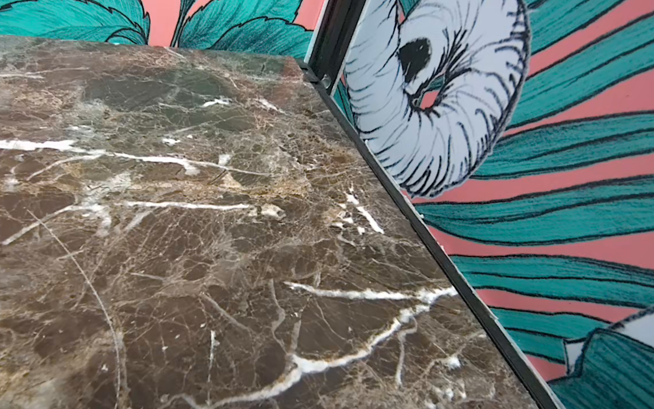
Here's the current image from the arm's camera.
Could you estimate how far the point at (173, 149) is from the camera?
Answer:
Around 270mm.
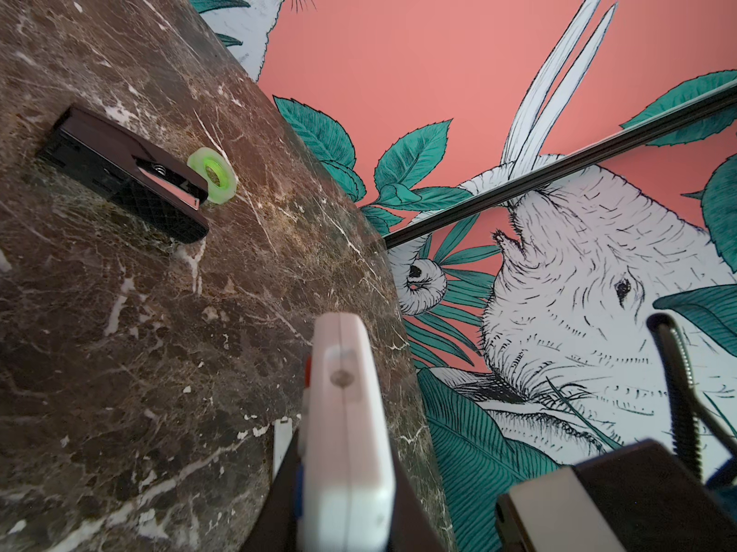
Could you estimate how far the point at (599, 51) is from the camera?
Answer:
Around 619mm.
